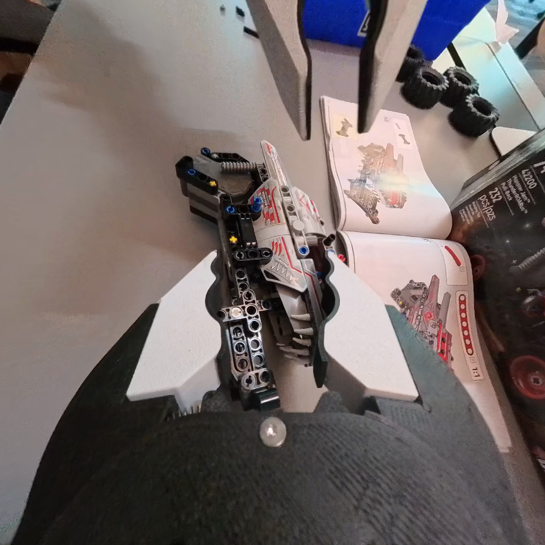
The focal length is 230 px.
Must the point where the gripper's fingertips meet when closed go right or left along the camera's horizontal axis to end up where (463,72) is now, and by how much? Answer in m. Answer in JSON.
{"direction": "right", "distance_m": 0.285}

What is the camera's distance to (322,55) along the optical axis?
33.2 cm

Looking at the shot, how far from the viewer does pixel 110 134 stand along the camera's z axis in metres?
0.219

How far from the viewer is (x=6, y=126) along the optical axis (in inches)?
7.96

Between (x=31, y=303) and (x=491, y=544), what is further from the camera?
(x=31, y=303)

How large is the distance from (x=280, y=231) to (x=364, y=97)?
0.075 metres

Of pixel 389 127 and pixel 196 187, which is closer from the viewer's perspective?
pixel 196 187

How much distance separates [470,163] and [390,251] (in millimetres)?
221

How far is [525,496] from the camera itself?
0.575 feet

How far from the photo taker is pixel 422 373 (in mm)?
66

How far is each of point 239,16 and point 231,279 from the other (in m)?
0.415

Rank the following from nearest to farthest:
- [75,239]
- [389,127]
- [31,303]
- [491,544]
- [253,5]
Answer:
[491,544] → [253,5] → [31,303] → [75,239] → [389,127]

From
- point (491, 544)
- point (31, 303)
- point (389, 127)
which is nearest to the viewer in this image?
point (491, 544)

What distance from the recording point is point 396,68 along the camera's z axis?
0.088 meters

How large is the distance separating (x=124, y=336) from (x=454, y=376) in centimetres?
10.2

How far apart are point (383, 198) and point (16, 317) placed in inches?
12.60

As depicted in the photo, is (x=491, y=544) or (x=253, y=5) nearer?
(x=491, y=544)

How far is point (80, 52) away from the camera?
24.8 centimetres

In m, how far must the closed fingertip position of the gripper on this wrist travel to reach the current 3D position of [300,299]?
0.039

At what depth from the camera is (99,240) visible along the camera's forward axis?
0.601 feet

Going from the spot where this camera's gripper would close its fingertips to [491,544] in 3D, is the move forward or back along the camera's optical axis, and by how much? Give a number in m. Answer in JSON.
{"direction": "back", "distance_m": 0.116}

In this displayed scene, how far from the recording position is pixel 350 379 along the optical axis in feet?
0.213

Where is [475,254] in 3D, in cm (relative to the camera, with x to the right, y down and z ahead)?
(19.7, -1.7, 22.2)

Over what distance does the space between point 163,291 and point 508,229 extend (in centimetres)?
29.1

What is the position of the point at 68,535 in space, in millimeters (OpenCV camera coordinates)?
(-33, 43, 37)

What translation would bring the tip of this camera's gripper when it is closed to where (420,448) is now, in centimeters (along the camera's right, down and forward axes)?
(3.1, 5.1, -10.5)

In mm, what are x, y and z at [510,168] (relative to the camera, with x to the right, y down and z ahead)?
(209, -92, 201)
